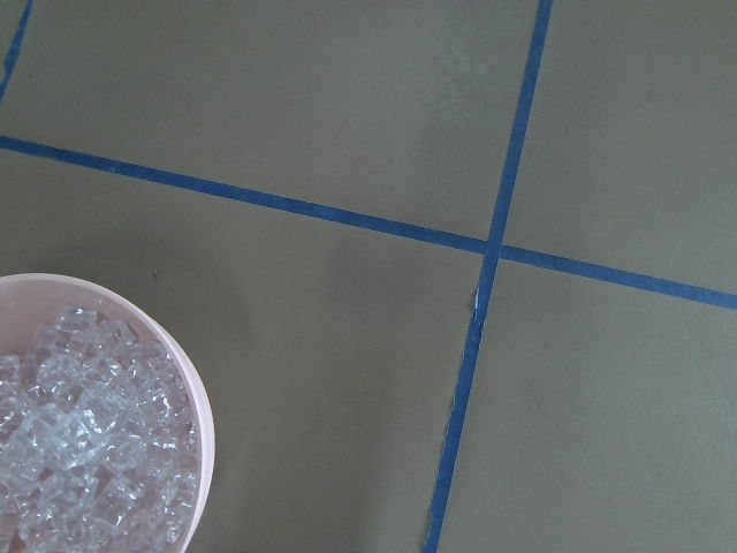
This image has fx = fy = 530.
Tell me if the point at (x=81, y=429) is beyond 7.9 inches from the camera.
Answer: yes
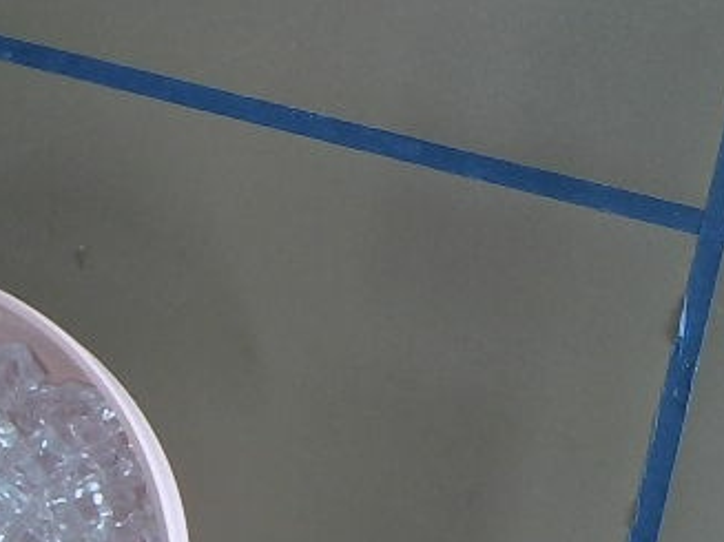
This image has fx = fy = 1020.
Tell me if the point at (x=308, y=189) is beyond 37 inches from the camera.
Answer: no
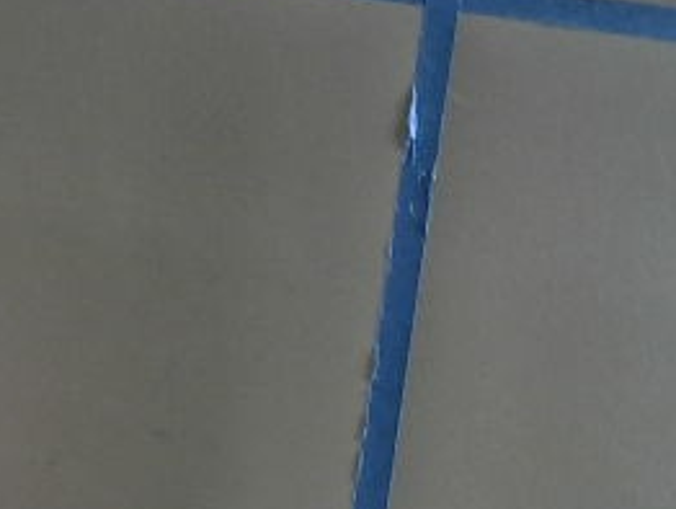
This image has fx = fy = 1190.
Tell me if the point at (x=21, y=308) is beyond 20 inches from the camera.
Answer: no
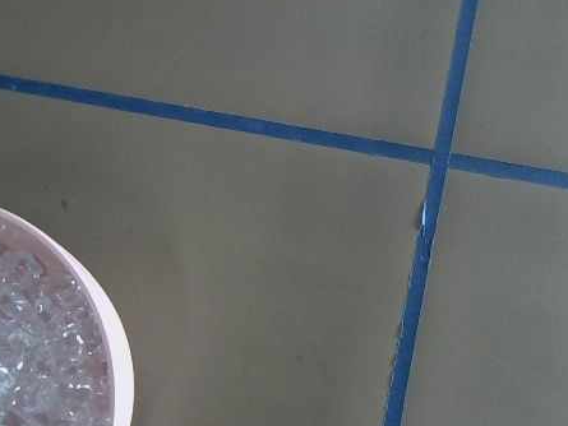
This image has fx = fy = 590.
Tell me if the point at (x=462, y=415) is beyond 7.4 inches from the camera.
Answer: yes
